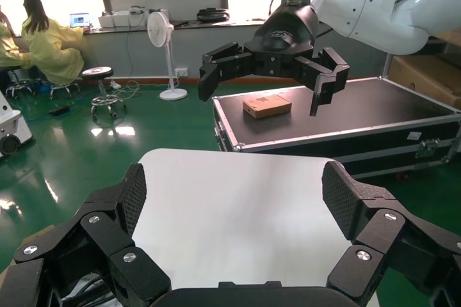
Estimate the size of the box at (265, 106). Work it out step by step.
Real size ~ 27.0 cm
Endpoints: (244, 110), (289, 102)
Apparent size = sqrt((289 - 244)**2 + (110 - 102)**2) = 46 px
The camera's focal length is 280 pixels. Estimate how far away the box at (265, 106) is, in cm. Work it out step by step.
Distance = focal length * real size / apparent size = 280 * 27.0 / 46 = 164.3 cm
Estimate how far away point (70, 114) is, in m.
2.98
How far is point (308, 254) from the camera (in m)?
0.53
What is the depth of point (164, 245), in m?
0.55
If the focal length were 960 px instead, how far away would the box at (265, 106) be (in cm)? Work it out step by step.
Distance = focal length * real size / apparent size = 960 * 27.0 / 46 = 563.5 cm
